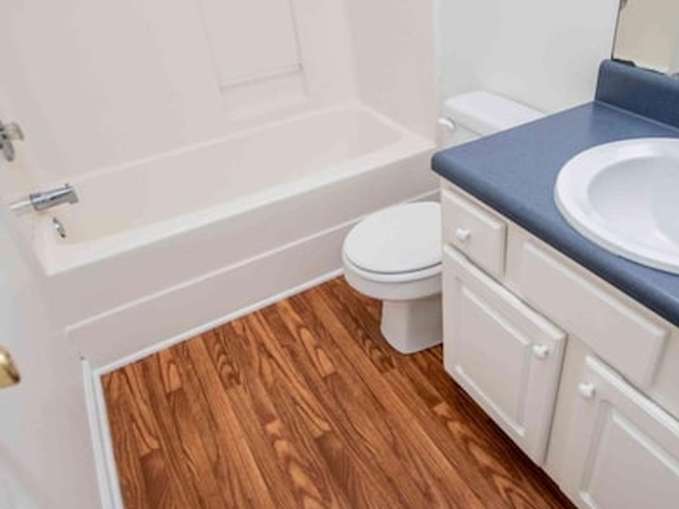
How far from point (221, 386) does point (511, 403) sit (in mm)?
980

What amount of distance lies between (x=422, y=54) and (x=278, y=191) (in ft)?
2.54

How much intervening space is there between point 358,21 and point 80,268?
1.66m

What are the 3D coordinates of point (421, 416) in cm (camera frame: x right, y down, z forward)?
(26, 51, 156)

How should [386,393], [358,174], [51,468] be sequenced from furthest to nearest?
[358,174] > [386,393] > [51,468]

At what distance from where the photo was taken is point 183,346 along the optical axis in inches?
76.3

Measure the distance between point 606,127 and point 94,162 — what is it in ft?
6.64

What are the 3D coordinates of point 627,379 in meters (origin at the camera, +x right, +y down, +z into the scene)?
(0.52, 0.23, 0.90)

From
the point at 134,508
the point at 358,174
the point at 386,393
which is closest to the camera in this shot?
the point at 134,508

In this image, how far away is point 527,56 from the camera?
160 cm

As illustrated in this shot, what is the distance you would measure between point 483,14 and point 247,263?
1.20 metres

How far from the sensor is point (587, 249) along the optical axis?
87cm

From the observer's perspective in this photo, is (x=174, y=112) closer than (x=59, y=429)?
No

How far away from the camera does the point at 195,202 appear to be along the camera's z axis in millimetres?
2546

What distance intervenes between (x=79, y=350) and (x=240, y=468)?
75cm

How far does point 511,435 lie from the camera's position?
131cm

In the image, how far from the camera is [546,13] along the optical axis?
1.48 m

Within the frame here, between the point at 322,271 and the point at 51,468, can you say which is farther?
the point at 322,271

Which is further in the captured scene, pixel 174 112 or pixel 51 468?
pixel 174 112

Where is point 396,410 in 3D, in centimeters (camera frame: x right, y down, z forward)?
(18, 50, 159)

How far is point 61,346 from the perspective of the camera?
59.6 inches

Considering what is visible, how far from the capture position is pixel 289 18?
2.44 meters

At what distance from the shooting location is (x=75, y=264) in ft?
5.53
